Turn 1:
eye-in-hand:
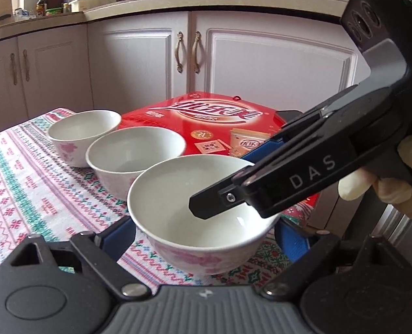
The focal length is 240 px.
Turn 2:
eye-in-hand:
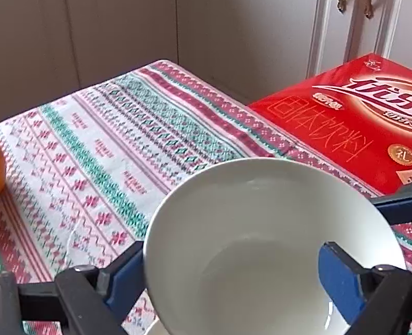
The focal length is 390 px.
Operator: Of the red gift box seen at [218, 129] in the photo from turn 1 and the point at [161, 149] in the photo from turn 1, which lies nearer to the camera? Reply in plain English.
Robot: The point at [161, 149] in the photo from turn 1 is the nearer one.
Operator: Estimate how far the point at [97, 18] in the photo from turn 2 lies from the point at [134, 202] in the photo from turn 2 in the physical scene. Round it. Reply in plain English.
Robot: ~33 inches
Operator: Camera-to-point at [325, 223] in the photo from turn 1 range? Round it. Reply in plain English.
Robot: Estimated at 31 inches.
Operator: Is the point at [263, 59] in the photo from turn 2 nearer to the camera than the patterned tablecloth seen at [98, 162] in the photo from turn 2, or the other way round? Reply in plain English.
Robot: the patterned tablecloth seen at [98, 162] in the photo from turn 2
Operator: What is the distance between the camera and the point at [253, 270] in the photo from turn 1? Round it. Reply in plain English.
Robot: 7 inches from the camera.
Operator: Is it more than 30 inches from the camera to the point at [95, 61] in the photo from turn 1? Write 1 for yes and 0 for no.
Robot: 1
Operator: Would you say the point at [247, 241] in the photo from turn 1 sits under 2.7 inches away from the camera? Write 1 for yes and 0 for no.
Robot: 0
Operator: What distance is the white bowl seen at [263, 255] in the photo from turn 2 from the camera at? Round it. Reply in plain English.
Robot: It's 7 inches away.
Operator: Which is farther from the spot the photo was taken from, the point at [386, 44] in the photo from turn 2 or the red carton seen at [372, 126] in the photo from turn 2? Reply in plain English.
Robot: The point at [386, 44] in the photo from turn 2.
